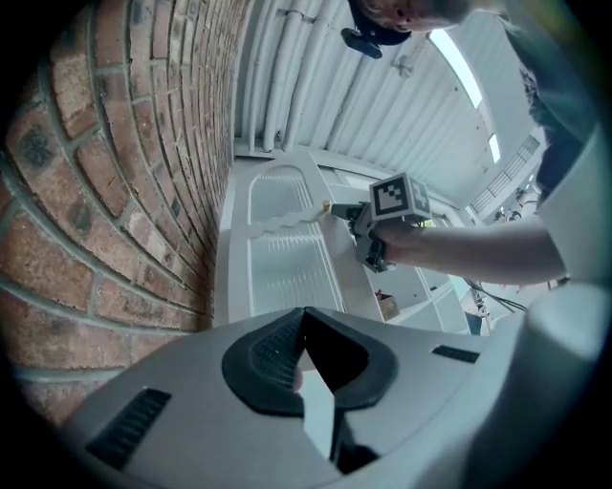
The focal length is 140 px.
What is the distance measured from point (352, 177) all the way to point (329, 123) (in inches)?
25.19

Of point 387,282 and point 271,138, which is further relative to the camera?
point 271,138

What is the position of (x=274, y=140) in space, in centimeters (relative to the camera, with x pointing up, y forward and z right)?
(96.0, 119.0, -29.7)

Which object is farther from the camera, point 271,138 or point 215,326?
point 271,138

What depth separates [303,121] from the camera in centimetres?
115.6

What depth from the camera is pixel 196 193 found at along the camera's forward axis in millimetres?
391

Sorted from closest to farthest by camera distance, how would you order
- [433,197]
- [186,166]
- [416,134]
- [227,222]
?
1. [186,166]
2. [227,222]
3. [416,134]
4. [433,197]

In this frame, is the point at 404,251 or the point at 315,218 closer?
the point at 404,251

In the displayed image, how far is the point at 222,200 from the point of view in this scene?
768 mm

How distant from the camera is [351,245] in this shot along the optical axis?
299 millimetres

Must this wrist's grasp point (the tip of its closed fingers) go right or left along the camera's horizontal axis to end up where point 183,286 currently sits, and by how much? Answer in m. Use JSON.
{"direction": "left", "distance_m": 0.326}

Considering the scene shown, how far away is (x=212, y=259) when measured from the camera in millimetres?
580

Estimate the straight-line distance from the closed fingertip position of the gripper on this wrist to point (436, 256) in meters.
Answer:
0.198

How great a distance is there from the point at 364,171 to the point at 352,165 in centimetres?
21.1

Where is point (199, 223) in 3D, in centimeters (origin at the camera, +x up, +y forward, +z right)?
(6.1, 43.1, -37.0)

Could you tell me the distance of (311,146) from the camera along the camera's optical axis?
140.2 cm

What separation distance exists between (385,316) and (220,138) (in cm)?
105.7

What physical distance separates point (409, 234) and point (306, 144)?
1.574 m

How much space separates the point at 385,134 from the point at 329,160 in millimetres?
840

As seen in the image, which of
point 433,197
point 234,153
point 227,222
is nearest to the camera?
point 227,222

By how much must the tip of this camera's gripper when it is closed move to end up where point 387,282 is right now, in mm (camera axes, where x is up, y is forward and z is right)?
(-151, 542, 400)

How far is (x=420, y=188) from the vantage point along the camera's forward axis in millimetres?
187

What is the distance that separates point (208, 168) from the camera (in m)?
0.489

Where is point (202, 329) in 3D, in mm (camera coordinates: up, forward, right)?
(-293, 375, -347)

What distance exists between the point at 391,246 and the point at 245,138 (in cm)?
152.4

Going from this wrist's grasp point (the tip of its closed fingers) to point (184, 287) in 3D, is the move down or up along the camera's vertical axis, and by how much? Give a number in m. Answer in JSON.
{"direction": "down", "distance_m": 0.066}

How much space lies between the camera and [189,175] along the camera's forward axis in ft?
1.067
